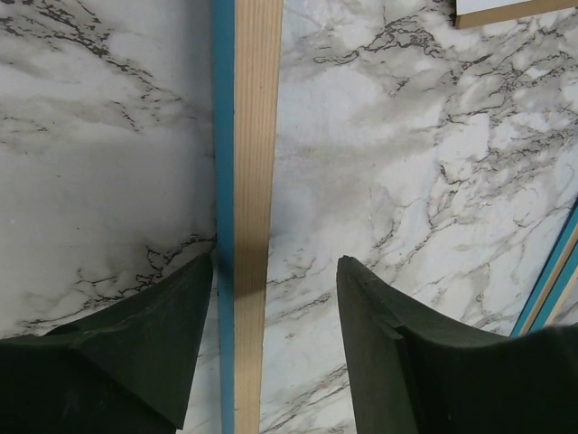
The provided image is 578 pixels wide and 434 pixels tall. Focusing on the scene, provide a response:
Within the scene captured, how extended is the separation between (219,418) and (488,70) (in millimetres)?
242

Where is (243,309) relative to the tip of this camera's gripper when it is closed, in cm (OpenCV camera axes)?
(-1.5, 2.1, 1.0)

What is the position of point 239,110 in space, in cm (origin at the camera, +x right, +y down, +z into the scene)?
(-1.7, -3.7, 11.8)

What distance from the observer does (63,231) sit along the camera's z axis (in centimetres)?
12.0

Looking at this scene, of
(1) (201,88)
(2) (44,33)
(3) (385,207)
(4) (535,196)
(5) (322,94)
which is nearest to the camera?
(2) (44,33)

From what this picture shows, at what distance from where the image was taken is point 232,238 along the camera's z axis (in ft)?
0.459

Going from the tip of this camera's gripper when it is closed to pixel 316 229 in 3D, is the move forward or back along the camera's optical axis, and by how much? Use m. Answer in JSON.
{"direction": "forward", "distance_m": 0.025}

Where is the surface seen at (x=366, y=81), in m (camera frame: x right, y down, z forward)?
(0.032, -0.059, 0.150)

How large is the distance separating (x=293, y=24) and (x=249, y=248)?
8.5cm

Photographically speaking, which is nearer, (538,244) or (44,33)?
(44,33)

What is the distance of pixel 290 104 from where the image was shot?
138 millimetres

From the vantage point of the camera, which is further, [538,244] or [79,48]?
[538,244]

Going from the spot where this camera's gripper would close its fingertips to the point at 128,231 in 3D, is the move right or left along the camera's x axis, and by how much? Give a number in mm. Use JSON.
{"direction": "left", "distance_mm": 54}

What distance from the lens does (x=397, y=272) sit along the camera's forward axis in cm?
22.3

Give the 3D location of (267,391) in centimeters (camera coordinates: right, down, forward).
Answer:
(-1.4, 10.3, 21.4)

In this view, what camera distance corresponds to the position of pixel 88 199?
119mm

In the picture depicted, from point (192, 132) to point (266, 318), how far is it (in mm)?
105

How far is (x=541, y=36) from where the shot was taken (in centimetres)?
18.9

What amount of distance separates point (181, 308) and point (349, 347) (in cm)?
5.8

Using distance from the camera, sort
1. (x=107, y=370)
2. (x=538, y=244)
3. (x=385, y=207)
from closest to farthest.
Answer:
(x=107, y=370) → (x=385, y=207) → (x=538, y=244)

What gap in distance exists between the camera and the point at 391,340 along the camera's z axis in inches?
2.84

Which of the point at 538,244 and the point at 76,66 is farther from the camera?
the point at 538,244

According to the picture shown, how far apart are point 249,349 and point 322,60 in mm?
135

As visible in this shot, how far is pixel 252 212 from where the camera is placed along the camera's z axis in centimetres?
13.9

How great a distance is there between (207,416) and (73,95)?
0.176m

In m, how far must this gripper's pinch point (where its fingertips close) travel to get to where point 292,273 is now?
0.032

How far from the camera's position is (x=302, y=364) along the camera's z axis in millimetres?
220
